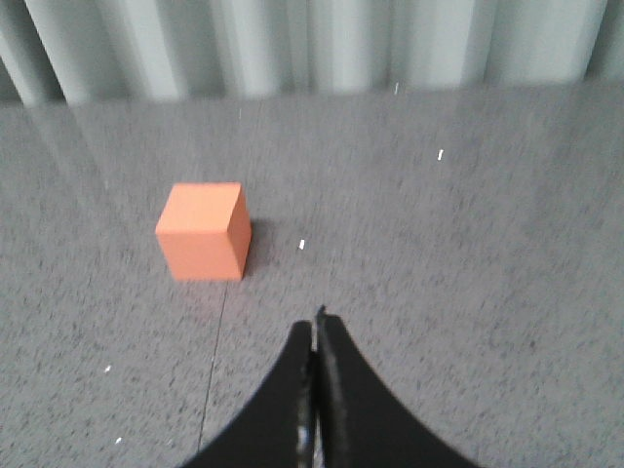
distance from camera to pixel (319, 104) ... 63.6 cm
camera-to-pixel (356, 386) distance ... 8.2 cm
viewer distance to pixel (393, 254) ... 43.3 cm
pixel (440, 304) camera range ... 39.0 cm
